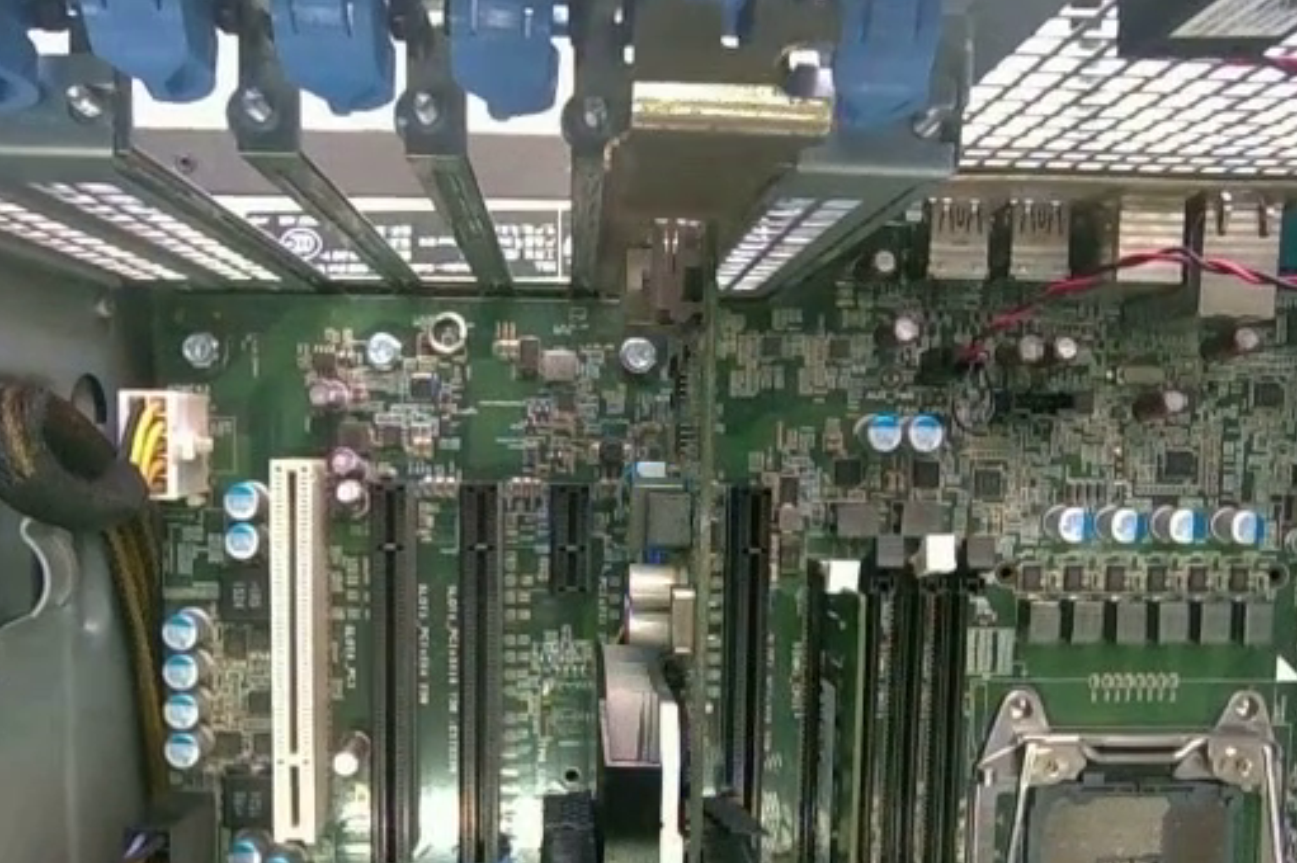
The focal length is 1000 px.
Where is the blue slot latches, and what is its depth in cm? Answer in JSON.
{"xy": [333, 6], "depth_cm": 10.4}
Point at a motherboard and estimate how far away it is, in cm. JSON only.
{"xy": [496, 376], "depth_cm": 23.1}
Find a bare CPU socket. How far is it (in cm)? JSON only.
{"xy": [1120, 861], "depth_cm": 24.0}
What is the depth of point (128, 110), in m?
0.121
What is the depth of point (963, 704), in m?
0.236
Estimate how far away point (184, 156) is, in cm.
13.0
